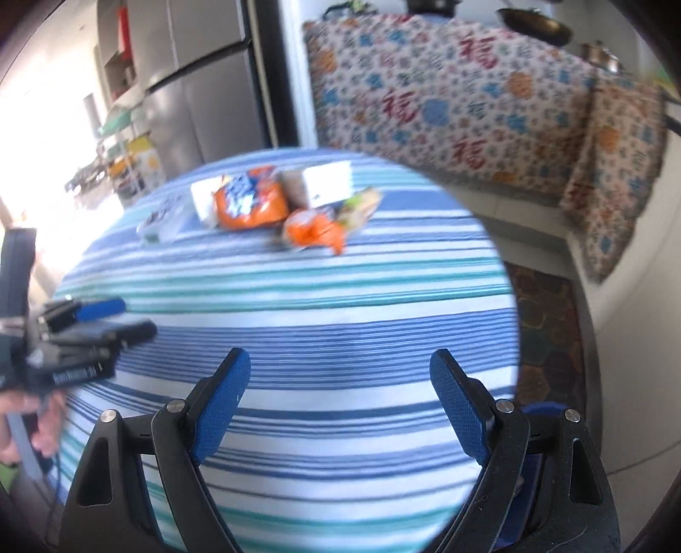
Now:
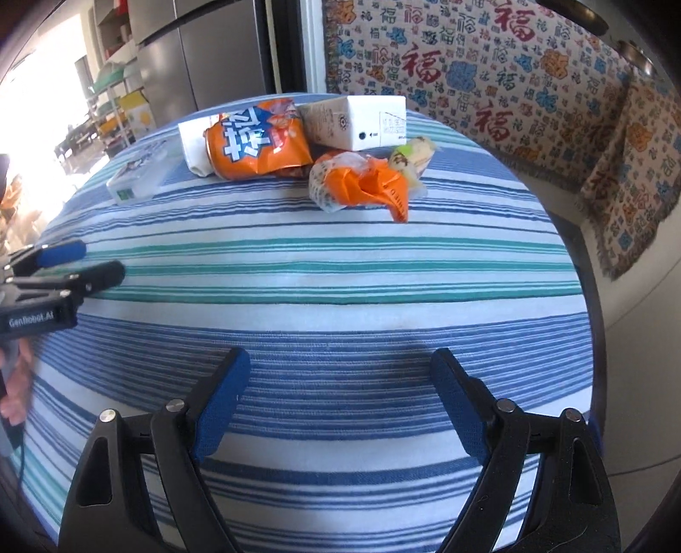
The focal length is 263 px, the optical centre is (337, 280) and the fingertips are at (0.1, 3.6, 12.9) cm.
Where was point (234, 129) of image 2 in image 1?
[233, 193]
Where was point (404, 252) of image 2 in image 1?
[350, 275]
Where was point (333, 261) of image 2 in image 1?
[300, 283]
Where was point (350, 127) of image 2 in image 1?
[306, 193]
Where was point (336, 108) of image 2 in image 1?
[298, 179]
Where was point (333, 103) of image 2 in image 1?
[297, 175]
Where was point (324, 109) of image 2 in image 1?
[294, 177]
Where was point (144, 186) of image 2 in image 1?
[167, 233]
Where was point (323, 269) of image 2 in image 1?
[293, 288]
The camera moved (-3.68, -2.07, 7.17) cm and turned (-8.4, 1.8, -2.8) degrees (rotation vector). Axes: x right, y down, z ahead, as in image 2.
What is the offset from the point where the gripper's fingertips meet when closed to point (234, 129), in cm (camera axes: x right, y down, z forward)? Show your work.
Match in image 1: (233, 193)
Lens distortion: too large to triangulate
Depth by eye ~ 17.2 cm
Right of the camera ~ -8.2 cm
Down from the camera ~ -12.0 cm
From the fingertips = (right, down, depth) - fingertips = (-8.2, -12.0, 17.2) - (0.1, 3.6, 12.9) = (-8.3, -15.6, 4.3) cm
Is that point where the fingertips would close? no
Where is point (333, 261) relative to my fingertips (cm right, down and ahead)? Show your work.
Match in image 1: (300, 283)
Lens distortion: small
With the camera's turn undone = (300, 283) rotated by (8.4, -1.8, 2.8) degrees = (292, 242)
Shift in x = 292 - 333 = -41 px
Pixels from centre = 292 - 337 = -45 px
Depth = (focal length * move right - pixels from centre * move ahead) / shift = (263 * (-3.68) - (-45) * 7.17) / (-41) = (-967.84 - (-322.65)) / (-41) = -645.19 / (-41) = 15.7 cm
Right of the camera = (x - centre x) * depth / focal length = (333 - 337) * 15.7 / 263 = -0.2 cm
Down from the camera = (y - centre y) * depth / focal length = (261 - 280) * 15.7 / 263 = -1.1 cm
From the fingertips = (right, down, depth) - fingertips = (-0.2, -1.1, 15.7) - (0.1, 3.6, 12.9) = (-0.3, -4.7, 2.8) cm
Is that point where the fingertips would close? no
